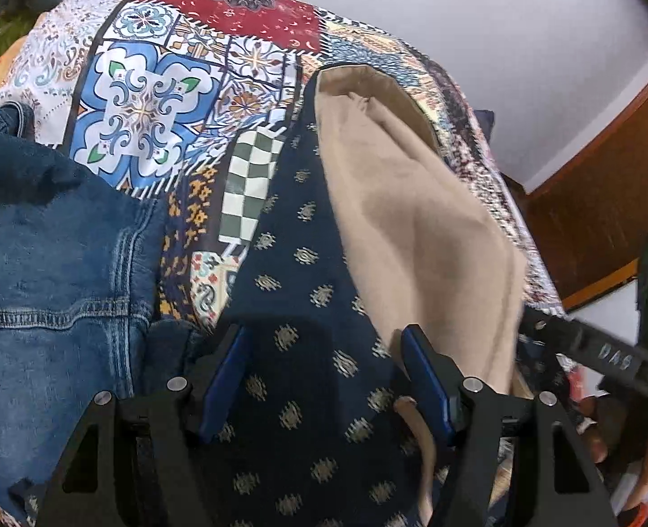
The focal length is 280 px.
> Quick one: depth of the patchwork bedspread at (145, 100) (centimetres)? Answer in JSON.
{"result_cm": 15.9}
> distance from the surface at (294, 430) to the patchwork bedspread at (145, 100) (centimetres)? Answer in JSON.
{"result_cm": 24.5}
> Find the depth of the surface at (159, 176). Use centimetres. Answer in JSON.
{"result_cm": 18.0}
> Is the surface at (379, 129) at a shallower depth than the surface at (557, 263)? Answer in JSON.
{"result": true}
> distance from camera to the surface at (385, 350) (centimetres)? Answer in JSON.
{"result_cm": 11.0}
> what's the real distance the surface at (159, 176) to the surface at (385, 350)
Use centimetres. Answer in JSON.
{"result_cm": 19.9}
> From this vantage point, how far off is the surface at (443, 136) (centimetres)? Answer in JSON.
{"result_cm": 23.4}
> Let me know the depth of the surface at (294, 430). Use centimetres. Answer in JSON.
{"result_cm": 9.2}
